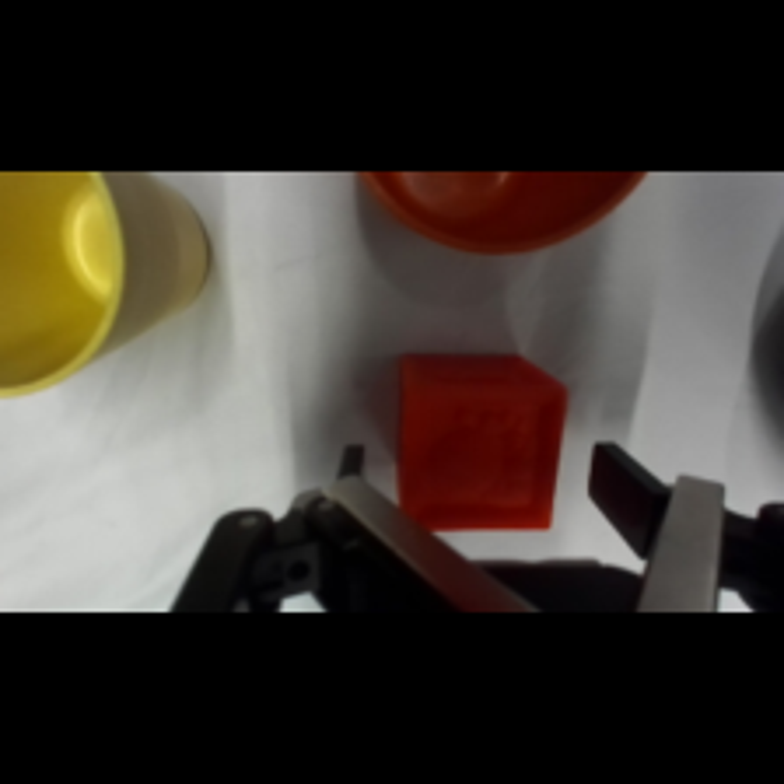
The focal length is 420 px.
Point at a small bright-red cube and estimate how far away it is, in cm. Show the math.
Location: (481, 439)
Opposite edges: (404, 444), (558, 444)
Apparent size = 558 - 404 = 154 px
Real size: about 5.5 cm
Distance from the camera = focal length * real size / apparent size = 420 * 5.5 / 154 = 15.0 cm
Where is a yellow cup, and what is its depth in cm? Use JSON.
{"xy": [92, 264], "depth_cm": 17.4}
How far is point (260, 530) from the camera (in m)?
0.097
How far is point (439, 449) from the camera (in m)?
0.151
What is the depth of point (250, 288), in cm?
17.9
